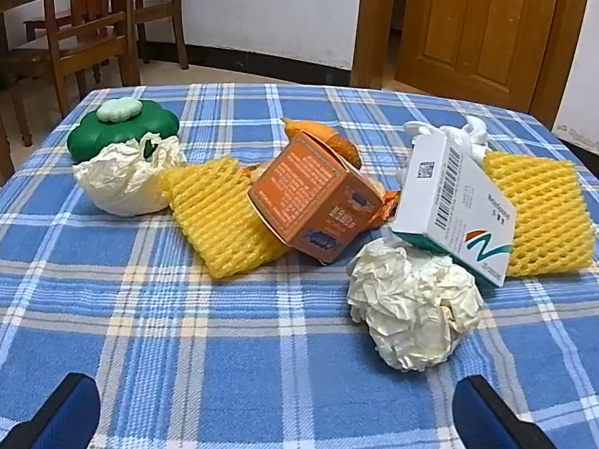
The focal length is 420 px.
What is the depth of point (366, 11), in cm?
164.9
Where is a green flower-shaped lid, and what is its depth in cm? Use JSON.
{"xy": [92, 135], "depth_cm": 30.3}
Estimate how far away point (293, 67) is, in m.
1.993
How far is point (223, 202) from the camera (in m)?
0.240
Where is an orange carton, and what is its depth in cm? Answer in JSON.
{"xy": [309, 197], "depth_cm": 20.1}
